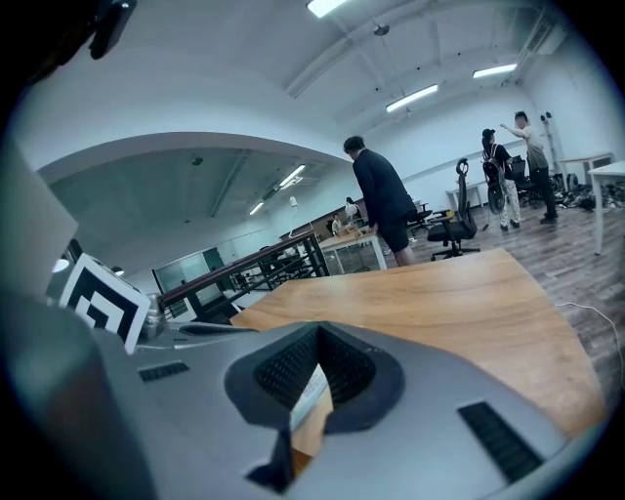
Ranking the spot at pixel (445,188) and the spot at pixel (326,168) by depth, the farther comes out as the spot at pixel (326,168).
The camera sees the spot at pixel (431,282) at a depth of 0.33 m.
The camera is separated from the spot at pixel (217,175) by 3.47 m.
The depth of the spot at pixel (331,207) is 5.48 m.
